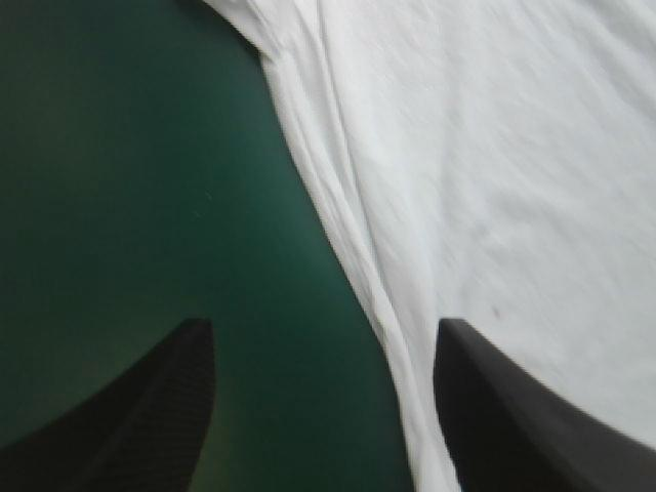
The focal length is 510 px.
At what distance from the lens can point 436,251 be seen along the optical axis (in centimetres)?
29.1

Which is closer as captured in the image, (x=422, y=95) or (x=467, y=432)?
(x=467, y=432)

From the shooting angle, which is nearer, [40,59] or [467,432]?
[467,432]

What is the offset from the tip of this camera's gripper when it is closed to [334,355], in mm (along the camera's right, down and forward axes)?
(5, 46, 172)

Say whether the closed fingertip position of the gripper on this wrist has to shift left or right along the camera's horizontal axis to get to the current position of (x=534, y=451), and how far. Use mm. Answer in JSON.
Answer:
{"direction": "right", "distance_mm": 27}

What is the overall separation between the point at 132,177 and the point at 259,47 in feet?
0.365

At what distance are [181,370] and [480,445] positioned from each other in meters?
0.056

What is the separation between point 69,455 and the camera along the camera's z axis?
0.066m

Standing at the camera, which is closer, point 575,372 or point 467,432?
point 467,432

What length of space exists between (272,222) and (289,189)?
0.076ft

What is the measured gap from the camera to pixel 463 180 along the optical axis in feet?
0.978

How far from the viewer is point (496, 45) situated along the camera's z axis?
30.8 cm

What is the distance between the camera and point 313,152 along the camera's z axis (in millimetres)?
298

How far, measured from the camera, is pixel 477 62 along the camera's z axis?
307 mm

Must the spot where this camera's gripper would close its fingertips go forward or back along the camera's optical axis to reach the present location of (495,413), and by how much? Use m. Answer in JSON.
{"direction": "back", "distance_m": 0.036}

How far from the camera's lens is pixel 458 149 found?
30.1cm

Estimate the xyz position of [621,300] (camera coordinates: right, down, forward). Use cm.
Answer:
(16.5, 4.4, 28.4)

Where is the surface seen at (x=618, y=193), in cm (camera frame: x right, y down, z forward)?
(16.8, -1.6, 29.3)

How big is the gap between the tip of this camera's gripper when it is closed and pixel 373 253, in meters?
0.169

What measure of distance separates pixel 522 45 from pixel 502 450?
282mm

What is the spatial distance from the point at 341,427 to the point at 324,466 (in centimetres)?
2.3

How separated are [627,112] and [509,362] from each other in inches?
10.39

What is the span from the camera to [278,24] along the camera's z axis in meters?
0.300

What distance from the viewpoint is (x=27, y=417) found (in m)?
0.299

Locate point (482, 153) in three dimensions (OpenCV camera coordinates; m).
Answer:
(0.093, -0.040, 0.300)
